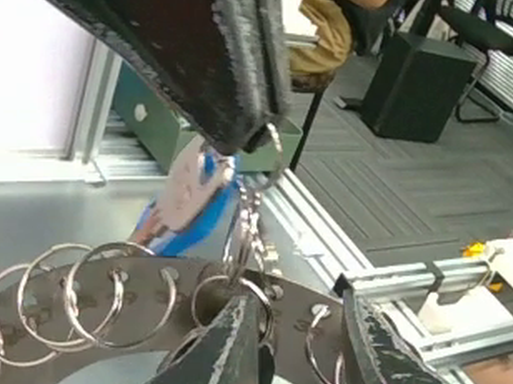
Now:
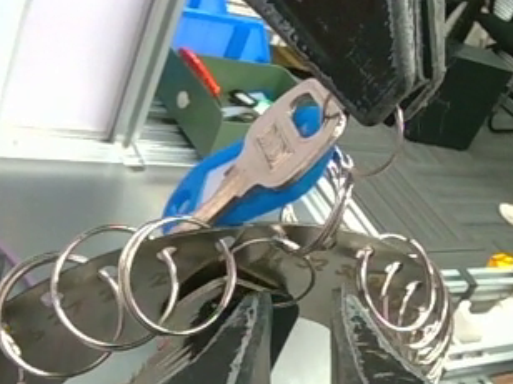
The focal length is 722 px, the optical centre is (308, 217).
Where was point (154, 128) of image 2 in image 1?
[113, 143]
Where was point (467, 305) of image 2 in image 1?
[435, 297]
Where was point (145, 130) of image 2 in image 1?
[104, 145]
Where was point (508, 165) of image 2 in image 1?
[478, 154]
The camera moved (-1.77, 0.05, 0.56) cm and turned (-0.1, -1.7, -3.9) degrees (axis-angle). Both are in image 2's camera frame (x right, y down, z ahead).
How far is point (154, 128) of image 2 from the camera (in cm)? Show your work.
In image 1: (113, 143)
Lens distortion: small
Corrected for the turn = (113, 143) rotated by (0.1, 1.7, 3.9) degrees = (141, 130)
Parallax in x = 141 - 154 = -13 px
Pixels from centre = 141 - 308 = -167 px
Depth = (focal length * move right - pixels from centre * move ahead) / parallax = (722 * (-1.77) - (-167) * 0.56) / (-13) = (-1277.94 - (-93.52)) / (-13) = -1184.42 / (-13) = 91.1 cm
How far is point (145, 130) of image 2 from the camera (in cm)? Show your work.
In image 1: (104, 145)
Lens distortion: small
Corrected for the turn = (104, 145) rotated by (0.1, 1.7, 3.9) degrees = (132, 131)
Parallax in x = 132 - 145 = -13 px
Pixels from centre = 132 - 308 = -176 px
Depth = (focal length * move right - pixels from centre * move ahead) / parallax = (722 * (-1.77) - (-176) * 0.56) / (-13) = (-1277.94 - (-98.56)) / (-13) = -1179.38 / (-13) = 90.7 cm
